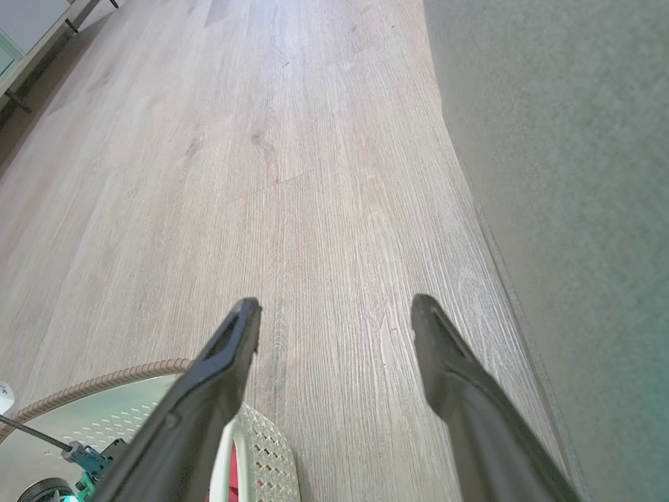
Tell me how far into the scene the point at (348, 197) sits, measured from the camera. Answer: 548 mm.
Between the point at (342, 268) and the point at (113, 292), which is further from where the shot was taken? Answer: The point at (113, 292).
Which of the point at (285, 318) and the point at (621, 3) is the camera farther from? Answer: The point at (285, 318).
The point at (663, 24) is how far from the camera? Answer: 73 mm.
